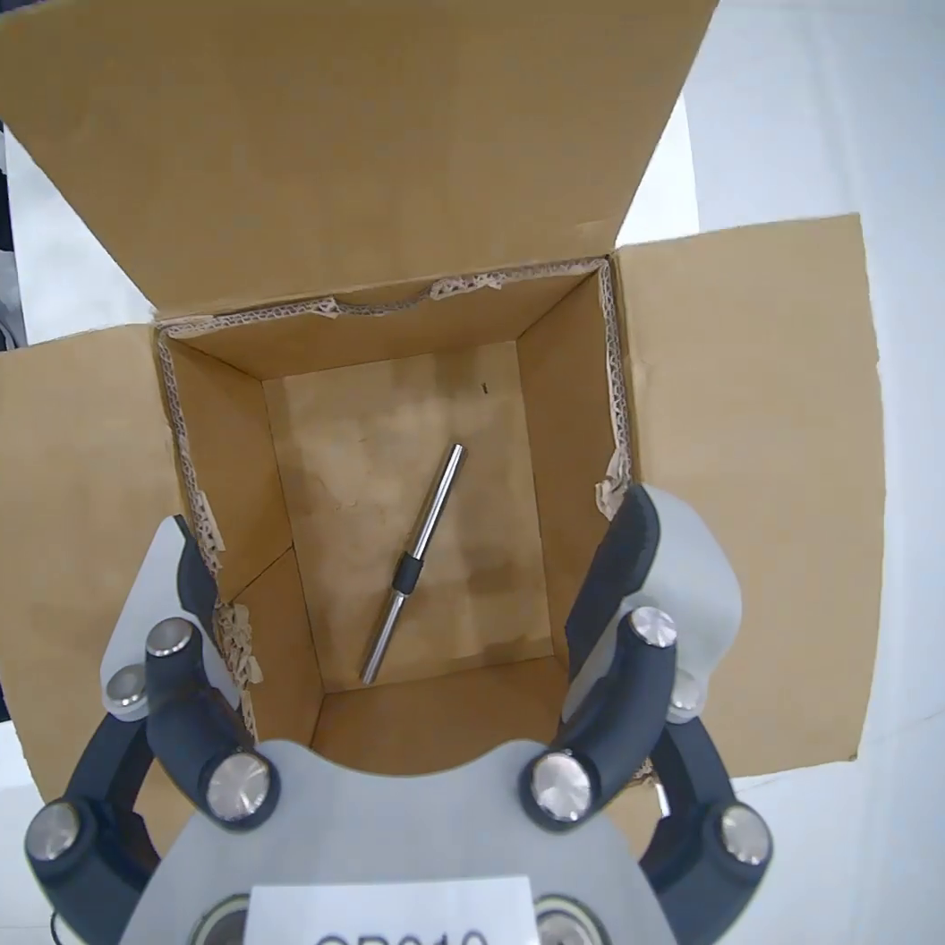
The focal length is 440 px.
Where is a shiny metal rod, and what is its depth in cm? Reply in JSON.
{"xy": [411, 562], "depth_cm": 36.4}
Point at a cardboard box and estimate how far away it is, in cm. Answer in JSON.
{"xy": [395, 195], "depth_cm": 16.4}
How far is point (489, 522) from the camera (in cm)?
37.9
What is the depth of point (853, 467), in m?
0.208
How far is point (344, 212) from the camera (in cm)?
16.9
